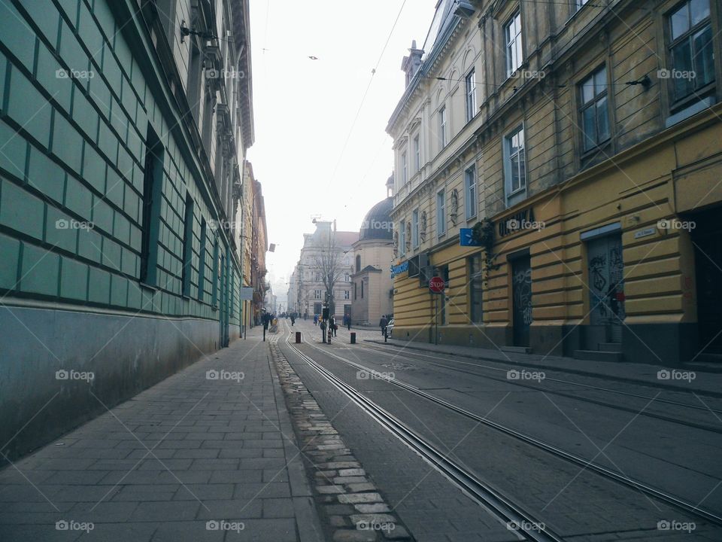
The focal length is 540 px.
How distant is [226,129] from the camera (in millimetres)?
19531

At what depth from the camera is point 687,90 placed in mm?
11570

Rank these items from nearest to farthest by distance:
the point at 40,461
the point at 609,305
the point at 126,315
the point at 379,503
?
the point at 379,503
the point at 40,461
the point at 126,315
the point at 609,305

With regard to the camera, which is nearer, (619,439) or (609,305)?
(619,439)

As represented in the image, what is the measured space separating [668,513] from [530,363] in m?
10.6

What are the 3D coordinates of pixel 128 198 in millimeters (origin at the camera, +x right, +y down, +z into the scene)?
(-3213, -1002, 7426)

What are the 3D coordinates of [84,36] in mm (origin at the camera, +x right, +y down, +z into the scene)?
(-2826, -2395, 5500)

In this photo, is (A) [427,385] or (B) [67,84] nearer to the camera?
(B) [67,84]

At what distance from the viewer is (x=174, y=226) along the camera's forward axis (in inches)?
431

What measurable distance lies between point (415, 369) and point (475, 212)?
36.1 ft

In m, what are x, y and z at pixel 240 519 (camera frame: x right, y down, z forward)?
(-0.72, 1.47, 3.19)

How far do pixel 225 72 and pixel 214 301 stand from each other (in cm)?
788

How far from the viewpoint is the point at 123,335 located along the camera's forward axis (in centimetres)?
705

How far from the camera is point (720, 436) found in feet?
17.9

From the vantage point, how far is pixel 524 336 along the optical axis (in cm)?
1853

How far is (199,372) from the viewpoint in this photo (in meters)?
11.6

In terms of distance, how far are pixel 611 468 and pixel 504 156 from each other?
16565 mm

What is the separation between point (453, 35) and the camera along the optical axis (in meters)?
24.2

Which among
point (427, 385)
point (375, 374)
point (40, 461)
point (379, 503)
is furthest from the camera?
point (375, 374)

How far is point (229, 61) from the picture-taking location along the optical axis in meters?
21.1

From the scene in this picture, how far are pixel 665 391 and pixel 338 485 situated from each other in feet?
23.0

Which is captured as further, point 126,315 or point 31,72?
point 126,315

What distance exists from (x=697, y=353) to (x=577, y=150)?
661 centimetres
